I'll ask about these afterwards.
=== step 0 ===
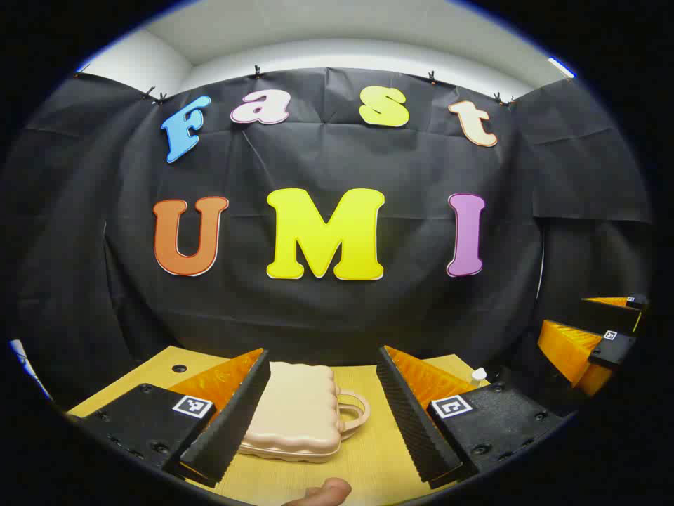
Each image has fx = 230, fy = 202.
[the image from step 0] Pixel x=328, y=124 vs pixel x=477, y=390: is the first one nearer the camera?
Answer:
No.
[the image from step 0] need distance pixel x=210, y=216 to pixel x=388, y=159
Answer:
568 millimeters.
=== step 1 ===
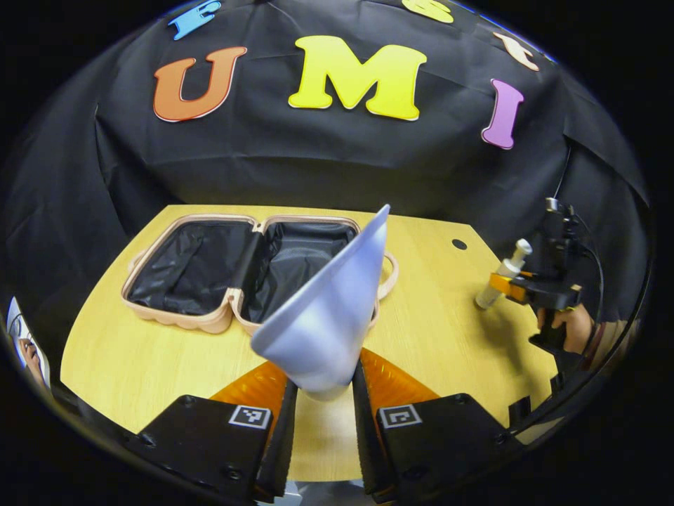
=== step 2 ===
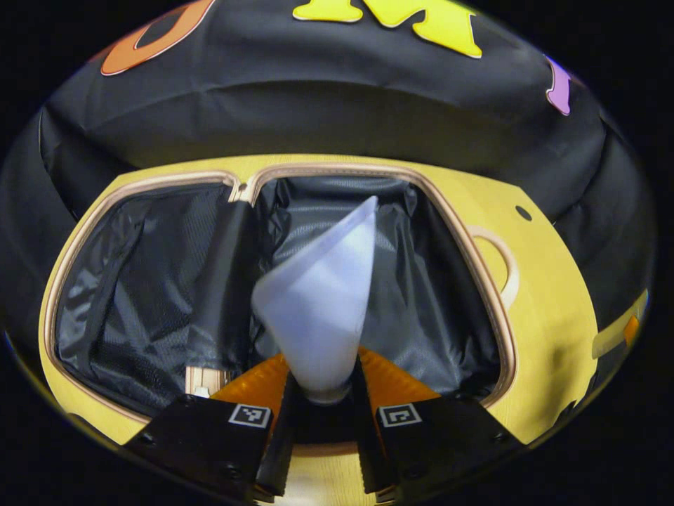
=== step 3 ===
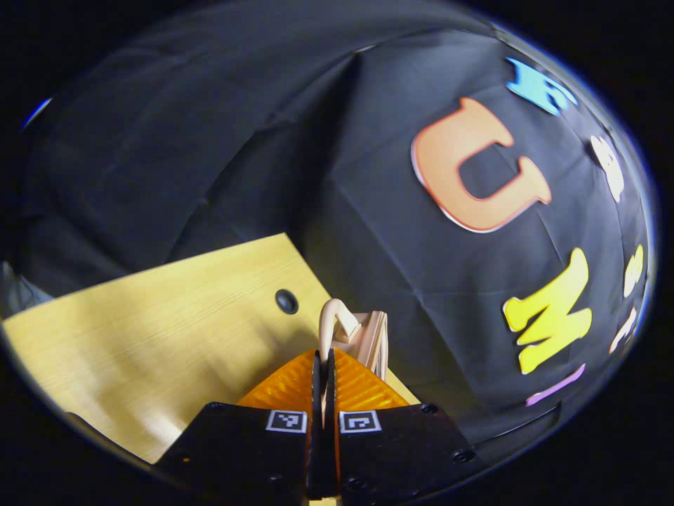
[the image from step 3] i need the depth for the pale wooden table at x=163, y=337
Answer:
160 millimeters.
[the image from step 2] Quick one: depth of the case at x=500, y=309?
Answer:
144 millimeters.
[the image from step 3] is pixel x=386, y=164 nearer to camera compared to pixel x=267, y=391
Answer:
No.
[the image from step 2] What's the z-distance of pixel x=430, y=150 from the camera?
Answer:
384 millimeters.
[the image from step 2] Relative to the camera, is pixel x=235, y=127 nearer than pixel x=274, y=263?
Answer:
No.
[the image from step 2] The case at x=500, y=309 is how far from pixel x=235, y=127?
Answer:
462 millimeters.
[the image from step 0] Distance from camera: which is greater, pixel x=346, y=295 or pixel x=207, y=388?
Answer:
Pixel x=346, y=295.
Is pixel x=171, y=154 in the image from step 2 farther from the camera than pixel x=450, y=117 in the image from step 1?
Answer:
No.
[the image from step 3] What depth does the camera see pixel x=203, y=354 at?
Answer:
188 millimeters.
